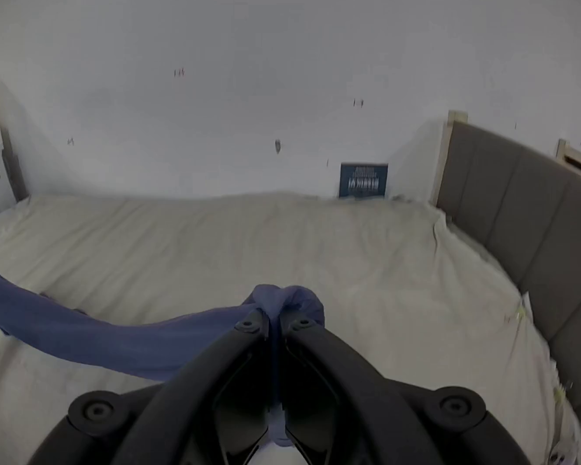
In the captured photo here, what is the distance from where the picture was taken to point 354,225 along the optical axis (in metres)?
0.685

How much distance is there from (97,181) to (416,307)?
4.192 feet

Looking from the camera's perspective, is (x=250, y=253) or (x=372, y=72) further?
(x=372, y=72)

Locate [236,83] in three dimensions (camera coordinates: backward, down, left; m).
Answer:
(-0.696, -0.482, 0.173)

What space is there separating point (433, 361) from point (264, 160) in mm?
763

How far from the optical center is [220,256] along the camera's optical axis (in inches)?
22.57

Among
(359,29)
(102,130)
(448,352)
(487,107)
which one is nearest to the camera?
(448,352)

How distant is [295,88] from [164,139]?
514 millimetres

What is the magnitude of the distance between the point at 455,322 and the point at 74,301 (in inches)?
30.14

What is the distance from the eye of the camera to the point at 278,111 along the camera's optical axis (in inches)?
29.39

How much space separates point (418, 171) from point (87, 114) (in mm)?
1377

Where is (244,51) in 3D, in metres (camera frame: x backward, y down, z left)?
(-0.635, -0.572, 0.143)

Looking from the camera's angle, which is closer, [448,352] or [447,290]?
[448,352]

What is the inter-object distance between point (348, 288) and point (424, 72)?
743 millimetres

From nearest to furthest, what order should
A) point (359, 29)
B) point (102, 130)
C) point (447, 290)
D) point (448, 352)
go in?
point (448, 352)
point (447, 290)
point (359, 29)
point (102, 130)

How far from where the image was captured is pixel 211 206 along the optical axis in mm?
797

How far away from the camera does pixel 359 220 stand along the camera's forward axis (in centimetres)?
70.9

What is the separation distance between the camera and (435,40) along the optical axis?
573 millimetres

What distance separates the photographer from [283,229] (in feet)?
2.216

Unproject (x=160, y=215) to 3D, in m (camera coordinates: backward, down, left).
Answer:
(-0.741, -0.048, 0.425)

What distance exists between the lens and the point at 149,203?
820 mm

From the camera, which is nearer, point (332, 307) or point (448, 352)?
point (448, 352)

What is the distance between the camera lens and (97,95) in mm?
690
